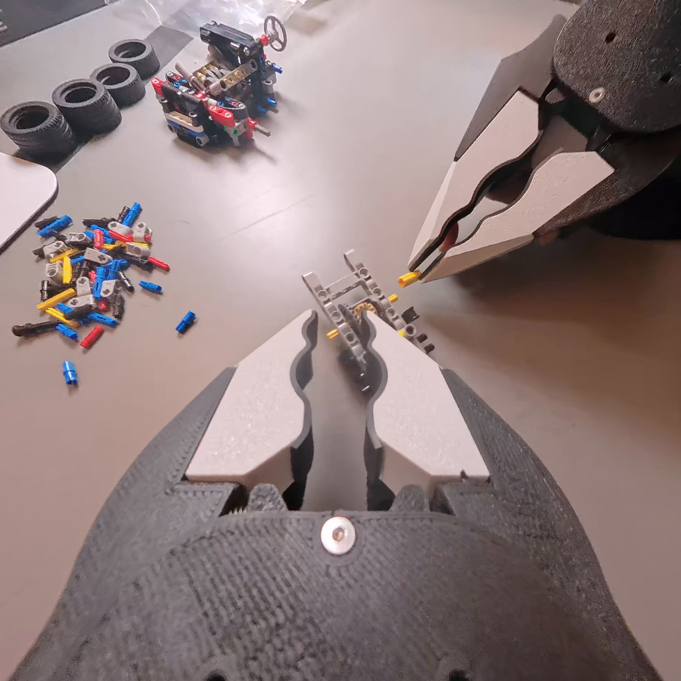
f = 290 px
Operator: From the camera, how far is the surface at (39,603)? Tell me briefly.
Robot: The surface at (39,603) is at a depth of 13.8 cm.
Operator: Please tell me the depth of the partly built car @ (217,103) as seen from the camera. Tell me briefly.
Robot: The camera is separated from the partly built car @ (217,103) by 24.1 cm.
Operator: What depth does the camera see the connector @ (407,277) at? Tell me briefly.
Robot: The connector @ (407,277) lies at roughly 18.6 cm from the camera.
